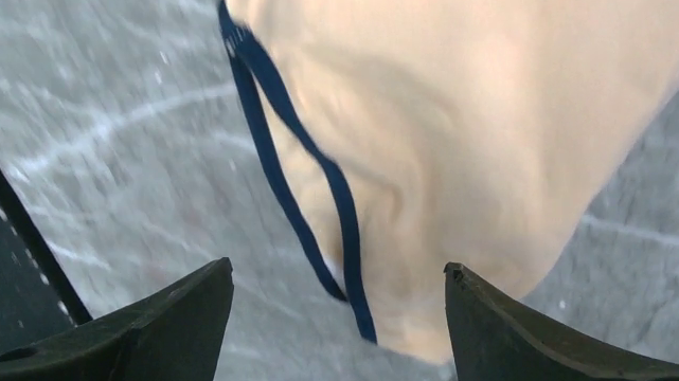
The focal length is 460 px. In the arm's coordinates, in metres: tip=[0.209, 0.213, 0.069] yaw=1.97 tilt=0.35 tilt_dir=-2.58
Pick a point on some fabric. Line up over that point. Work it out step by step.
Fabric: at (458, 85)
Spot straight below the gripper: (348, 186)
Gap right in the picture ~ 0.043 m
Gap up in the picture ~ 0.045 m
Picture right, in the arm's axes = (cos(yaw), sin(yaw)) = (cos(1.97), sin(1.97)) = (-0.389, 0.921)
Picture up, in the arm's axes = (-sin(yaw), cos(yaw)) = (-0.921, -0.389)
Move = gap right * picture right + gap up * picture up = 0.043 * (-0.389, 0.921) + 0.045 * (-0.921, -0.389) = (-0.058, 0.022) m
Goal = tip + move = (0.209, 0.213) + (-0.058, 0.022) = (0.151, 0.235) m
Length of the move = sqrt((-0.058)**2 + 0.022**2) = 0.062 m
Lined up to begin with (within 0.02 m)? 0.062 >= 0.02, so no
